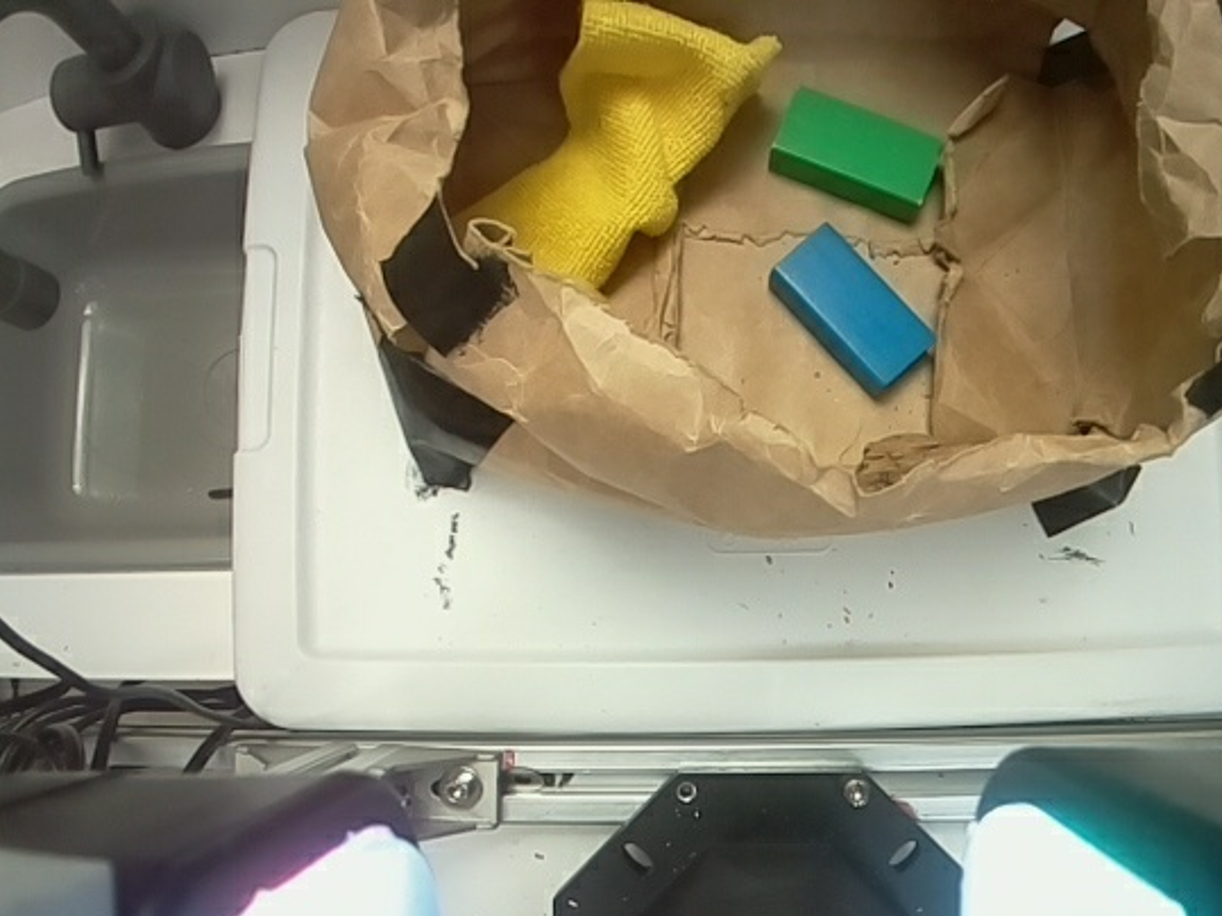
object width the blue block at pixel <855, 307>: 0.03 m
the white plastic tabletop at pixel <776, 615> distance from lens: 0.28 m
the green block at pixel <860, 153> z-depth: 0.27 m
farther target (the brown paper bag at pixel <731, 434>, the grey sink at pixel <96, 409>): the grey sink
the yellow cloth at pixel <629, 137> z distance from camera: 0.25 m
